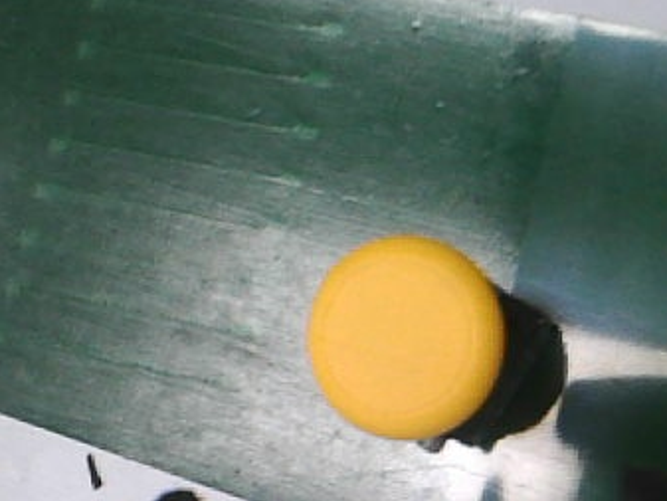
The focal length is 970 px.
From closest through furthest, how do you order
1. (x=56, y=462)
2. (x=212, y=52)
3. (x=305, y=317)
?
(x=305, y=317) → (x=212, y=52) → (x=56, y=462)

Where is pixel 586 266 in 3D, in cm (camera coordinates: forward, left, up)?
(24.4, -6.4, -0.4)

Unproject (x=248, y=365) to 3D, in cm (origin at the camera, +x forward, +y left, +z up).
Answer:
(26.9, 2.3, -3.2)

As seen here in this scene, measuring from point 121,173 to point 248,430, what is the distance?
85 millimetres

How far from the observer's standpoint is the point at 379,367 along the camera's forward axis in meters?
0.165

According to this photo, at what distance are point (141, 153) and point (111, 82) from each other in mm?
25

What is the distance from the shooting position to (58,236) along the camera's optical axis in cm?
29.4

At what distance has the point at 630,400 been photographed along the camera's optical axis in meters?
0.235

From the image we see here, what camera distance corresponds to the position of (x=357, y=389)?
166 millimetres

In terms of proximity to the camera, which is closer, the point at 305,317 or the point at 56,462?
the point at 305,317

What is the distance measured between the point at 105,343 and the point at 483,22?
13.9 centimetres

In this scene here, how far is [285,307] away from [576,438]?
8.5 cm

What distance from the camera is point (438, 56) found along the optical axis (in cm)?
26.5

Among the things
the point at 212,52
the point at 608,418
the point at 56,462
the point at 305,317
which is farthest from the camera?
the point at 56,462

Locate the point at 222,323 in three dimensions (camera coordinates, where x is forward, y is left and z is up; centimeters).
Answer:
(27.3, 3.1, -2.0)

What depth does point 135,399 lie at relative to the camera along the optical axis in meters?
0.278

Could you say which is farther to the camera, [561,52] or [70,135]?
[70,135]

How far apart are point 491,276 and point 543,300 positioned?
0.015m

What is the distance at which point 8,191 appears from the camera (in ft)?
0.991

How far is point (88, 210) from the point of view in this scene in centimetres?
29.2

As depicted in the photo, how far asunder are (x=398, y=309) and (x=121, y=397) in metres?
0.138

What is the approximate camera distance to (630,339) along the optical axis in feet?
0.779

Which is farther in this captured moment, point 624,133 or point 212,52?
point 212,52
